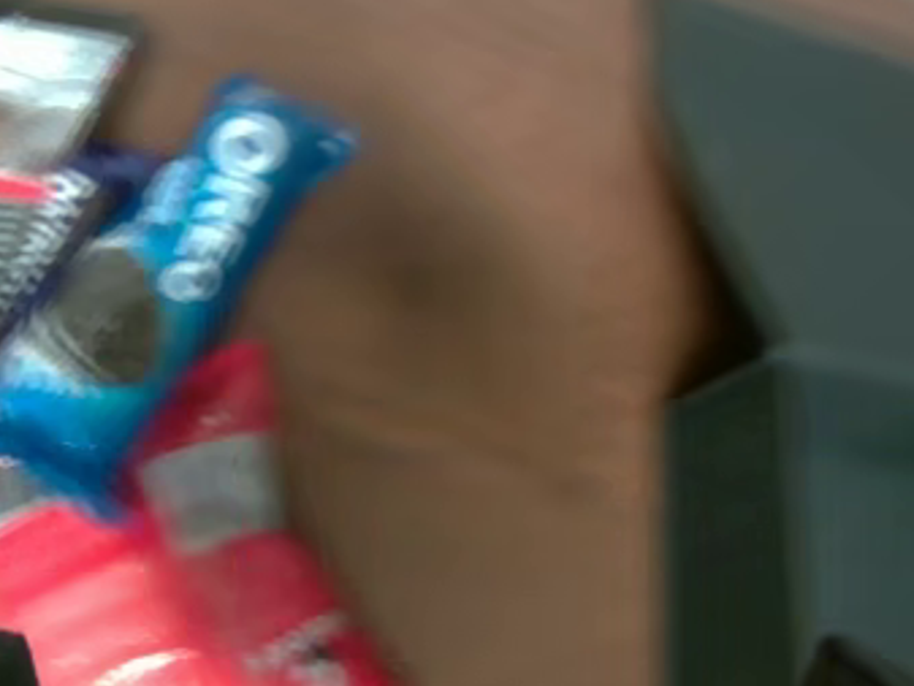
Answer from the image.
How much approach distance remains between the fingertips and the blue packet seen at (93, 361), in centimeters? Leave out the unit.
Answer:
14.2
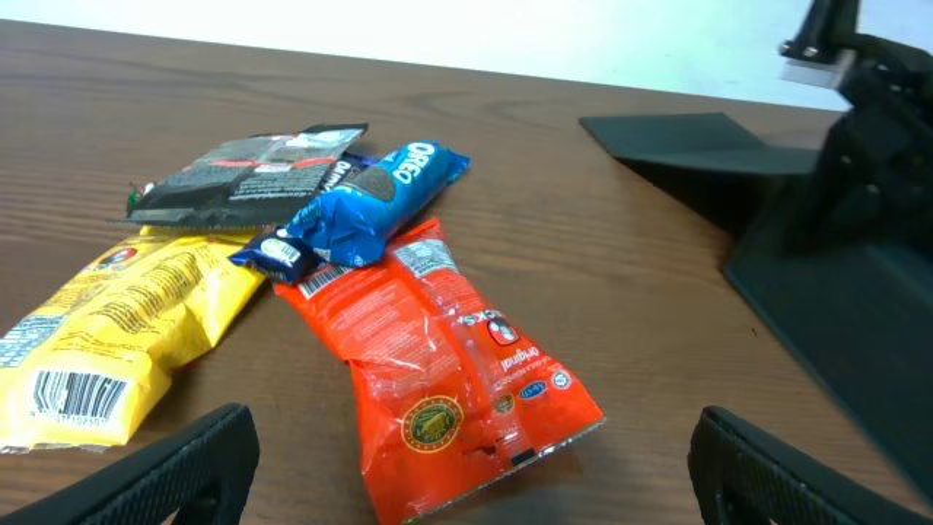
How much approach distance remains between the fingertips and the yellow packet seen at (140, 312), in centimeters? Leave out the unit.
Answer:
11.4
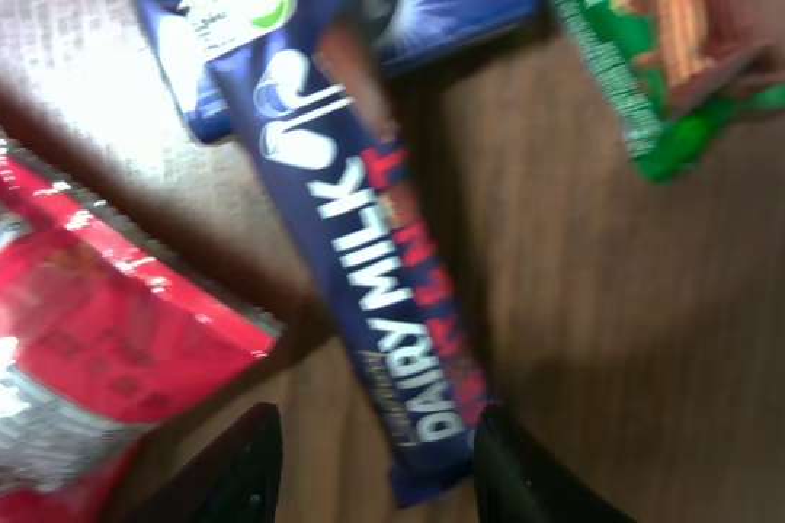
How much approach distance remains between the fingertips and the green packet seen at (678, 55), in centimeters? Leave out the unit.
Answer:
3.4
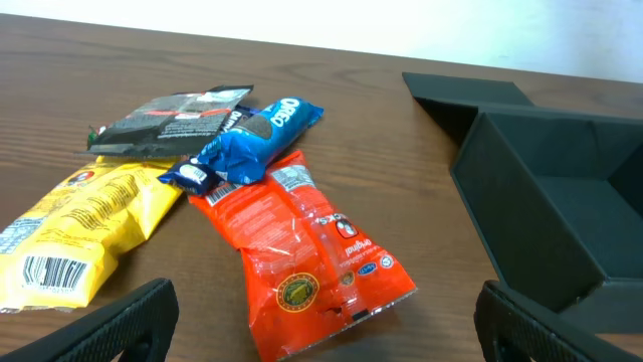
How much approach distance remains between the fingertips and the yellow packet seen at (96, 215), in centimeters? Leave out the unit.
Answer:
11.4
